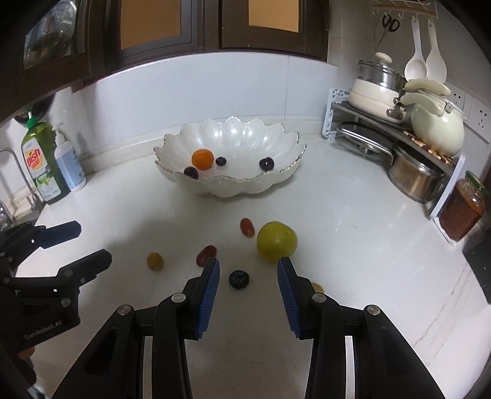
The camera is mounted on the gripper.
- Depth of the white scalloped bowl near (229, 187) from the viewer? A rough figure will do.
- The camera is 26 centimeters from the white scalloped bowl near (229, 187).
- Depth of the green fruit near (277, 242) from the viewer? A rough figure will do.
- The camera is 20 centimeters from the green fruit near (277, 242).
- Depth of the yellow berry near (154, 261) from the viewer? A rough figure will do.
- The camera is 21 centimeters from the yellow berry near (154, 261).
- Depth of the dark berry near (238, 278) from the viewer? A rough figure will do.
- The camera is 20 centimeters from the dark berry near (238, 278).
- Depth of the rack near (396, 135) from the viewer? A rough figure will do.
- The camera is 30 centimeters from the rack near (396, 135).
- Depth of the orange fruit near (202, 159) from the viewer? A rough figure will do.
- The camera is 35 centimeters from the orange fruit near (202, 159).
